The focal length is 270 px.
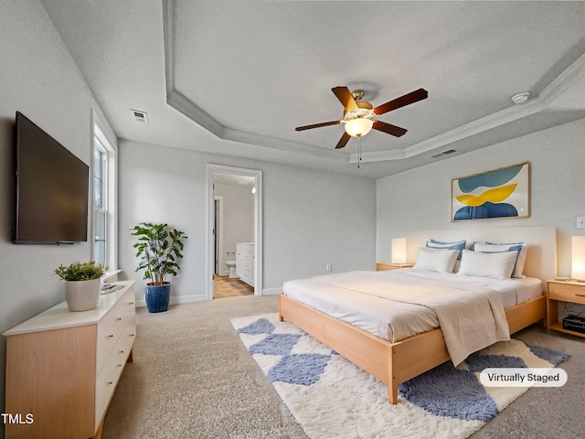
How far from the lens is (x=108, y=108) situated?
2.91 meters

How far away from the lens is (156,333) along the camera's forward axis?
294 centimetres

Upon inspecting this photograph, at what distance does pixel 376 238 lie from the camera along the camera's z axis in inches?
238

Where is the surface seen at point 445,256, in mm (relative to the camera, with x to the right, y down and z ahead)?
(2173, 525, 3865)

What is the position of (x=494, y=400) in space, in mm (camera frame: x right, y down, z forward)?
(1298, 1163, 1754)

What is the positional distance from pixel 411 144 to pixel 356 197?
1.79 meters

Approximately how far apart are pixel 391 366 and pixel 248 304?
2771 mm

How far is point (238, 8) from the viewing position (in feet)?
5.73

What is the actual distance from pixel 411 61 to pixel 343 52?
0.60 meters

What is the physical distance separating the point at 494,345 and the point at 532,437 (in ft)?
4.21

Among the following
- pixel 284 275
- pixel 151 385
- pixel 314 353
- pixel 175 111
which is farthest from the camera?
pixel 284 275

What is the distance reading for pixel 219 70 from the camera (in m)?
2.41

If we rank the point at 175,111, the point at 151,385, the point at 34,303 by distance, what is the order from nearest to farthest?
the point at 34,303
the point at 151,385
the point at 175,111

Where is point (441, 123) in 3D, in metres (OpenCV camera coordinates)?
(1.91, -1.24, 3.49)

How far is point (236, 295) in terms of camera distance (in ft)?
15.5

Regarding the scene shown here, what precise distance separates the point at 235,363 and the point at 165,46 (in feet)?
8.34

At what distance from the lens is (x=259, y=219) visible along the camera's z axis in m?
4.75

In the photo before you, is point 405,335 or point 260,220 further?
point 260,220

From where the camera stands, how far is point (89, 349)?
1337 millimetres

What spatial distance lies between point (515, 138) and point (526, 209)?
97 centimetres

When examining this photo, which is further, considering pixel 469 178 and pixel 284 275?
pixel 284 275

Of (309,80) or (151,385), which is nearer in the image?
(151,385)

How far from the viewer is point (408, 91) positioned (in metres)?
2.73
